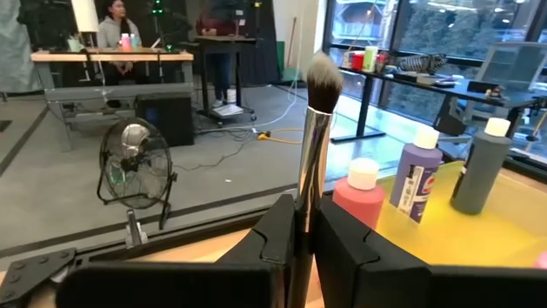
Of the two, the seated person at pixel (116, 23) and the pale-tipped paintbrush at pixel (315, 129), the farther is the seated person.
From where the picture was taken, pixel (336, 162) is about 2.6 meters away.
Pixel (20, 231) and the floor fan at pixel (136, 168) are 0.7 meters apart.
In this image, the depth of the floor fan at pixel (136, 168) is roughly 1.7 meters.
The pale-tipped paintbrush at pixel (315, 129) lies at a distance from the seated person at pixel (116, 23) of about 3.2 meters.
